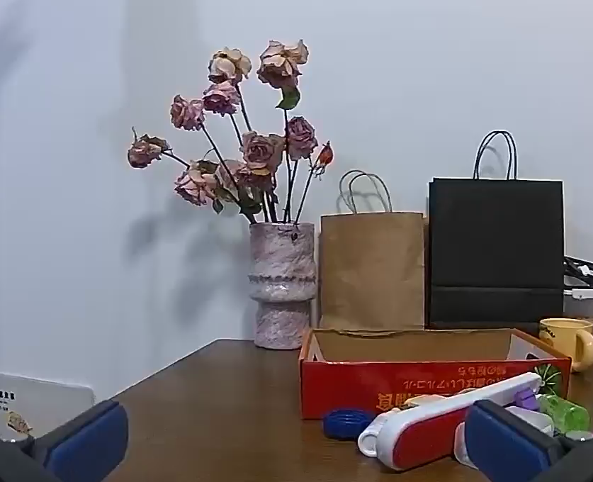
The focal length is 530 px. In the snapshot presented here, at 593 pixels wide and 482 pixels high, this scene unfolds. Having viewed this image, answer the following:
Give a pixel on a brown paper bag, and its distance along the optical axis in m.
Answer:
[372,269], 1.008 m

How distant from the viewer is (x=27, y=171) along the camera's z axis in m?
1.25

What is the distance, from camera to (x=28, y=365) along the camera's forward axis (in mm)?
1249

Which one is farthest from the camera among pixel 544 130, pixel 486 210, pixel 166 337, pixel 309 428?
pixel 166 337

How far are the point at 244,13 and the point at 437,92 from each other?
0.47 m

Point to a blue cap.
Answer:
(345, 420)

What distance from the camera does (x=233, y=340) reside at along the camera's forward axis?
107.9cm

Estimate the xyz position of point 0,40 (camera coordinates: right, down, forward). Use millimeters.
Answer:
(-847, -588, 1273)

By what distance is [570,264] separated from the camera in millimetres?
918

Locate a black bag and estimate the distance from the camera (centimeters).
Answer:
(496, 255), 91.6 centimeters

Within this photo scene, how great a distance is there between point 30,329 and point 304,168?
2.686 ft

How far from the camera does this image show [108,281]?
119.6 centimetres

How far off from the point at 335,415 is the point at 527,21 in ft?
3.06

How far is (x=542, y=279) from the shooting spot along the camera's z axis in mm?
894

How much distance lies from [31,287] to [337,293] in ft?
2.61

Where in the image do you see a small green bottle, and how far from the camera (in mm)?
(567, 412), 440 mm

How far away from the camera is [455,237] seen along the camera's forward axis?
0.94 metres

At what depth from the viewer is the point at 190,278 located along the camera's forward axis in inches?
45.43

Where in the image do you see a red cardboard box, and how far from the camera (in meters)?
(428, 387), 0.576 meters

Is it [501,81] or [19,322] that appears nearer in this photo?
[501,81]

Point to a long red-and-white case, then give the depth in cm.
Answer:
(432, 429), 44.8 cm

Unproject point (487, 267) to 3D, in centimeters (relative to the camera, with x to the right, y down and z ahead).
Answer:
(34.7, 4.5, 91.9)

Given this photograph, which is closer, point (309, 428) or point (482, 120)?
point (309, 428)
